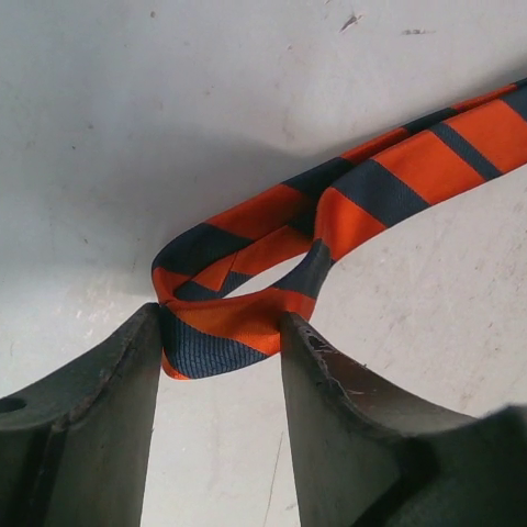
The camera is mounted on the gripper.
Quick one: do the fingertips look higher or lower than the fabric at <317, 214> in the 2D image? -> lower
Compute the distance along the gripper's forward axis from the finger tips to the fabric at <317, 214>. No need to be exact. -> 0.05 meters
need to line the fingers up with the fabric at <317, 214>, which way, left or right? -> right
